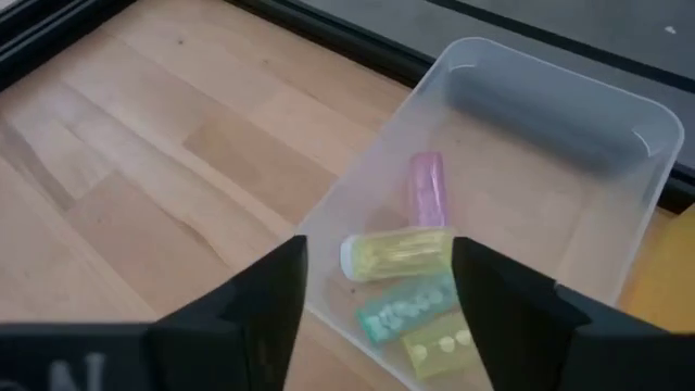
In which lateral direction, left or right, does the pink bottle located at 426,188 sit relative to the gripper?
right
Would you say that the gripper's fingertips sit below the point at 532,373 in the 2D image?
no
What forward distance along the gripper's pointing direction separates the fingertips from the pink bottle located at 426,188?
around 130 millimetres
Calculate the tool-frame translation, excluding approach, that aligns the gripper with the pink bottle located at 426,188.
41 millimetres right / 23 millimetres down
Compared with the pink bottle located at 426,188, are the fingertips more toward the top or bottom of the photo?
bottom
